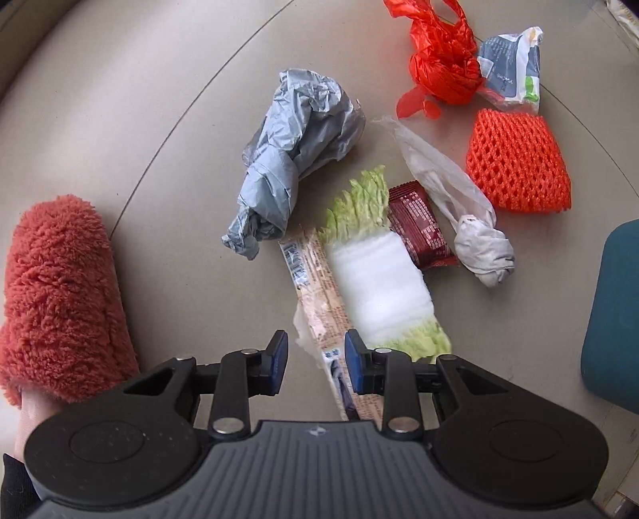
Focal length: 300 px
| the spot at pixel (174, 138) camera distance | 8.1 inches |
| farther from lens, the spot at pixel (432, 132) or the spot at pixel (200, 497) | The spot at pixel (432, 132) |
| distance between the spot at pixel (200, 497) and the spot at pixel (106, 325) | 7.5 inches |
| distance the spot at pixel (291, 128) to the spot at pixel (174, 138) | 4.2 inches |
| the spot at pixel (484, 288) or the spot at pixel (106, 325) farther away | The spot at pixel (484, 288) |
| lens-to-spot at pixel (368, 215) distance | 7.2 inches |
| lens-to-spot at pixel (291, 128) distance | 6.7 inches |
